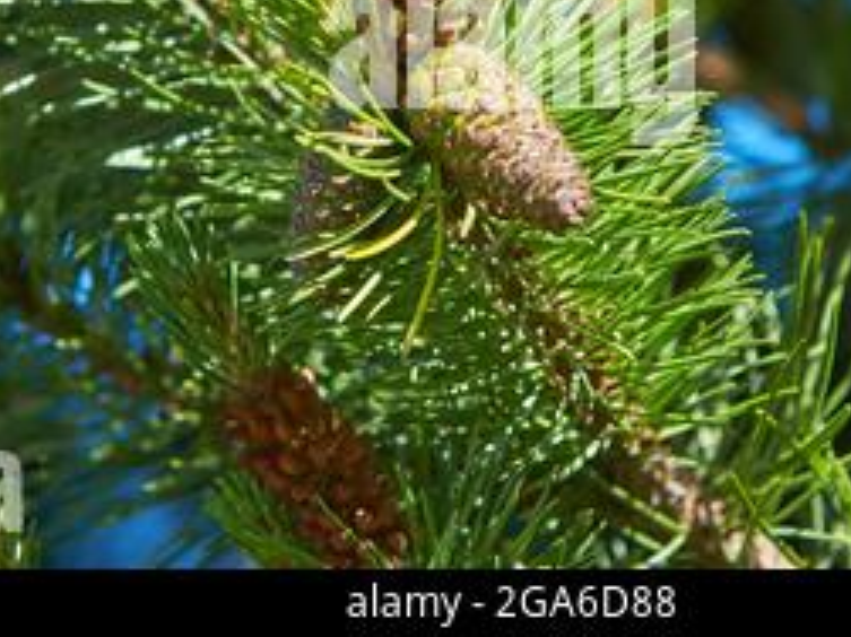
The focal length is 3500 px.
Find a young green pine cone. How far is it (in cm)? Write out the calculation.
Position in the image: (496, 140)
Endpoints: (422, 62), (574, 225)
Apparent span = √((574 − 422)² + (225 − 62)²) = 223 px
Physical span ≈ 4.0 cm
Depth = focal length × physical span ÷ apparent span = 3500 × 4.0 ÷ 223 = 62.8 cm
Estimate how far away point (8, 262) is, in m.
0.791
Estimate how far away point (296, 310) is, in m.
0.666
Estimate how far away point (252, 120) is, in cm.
67.4
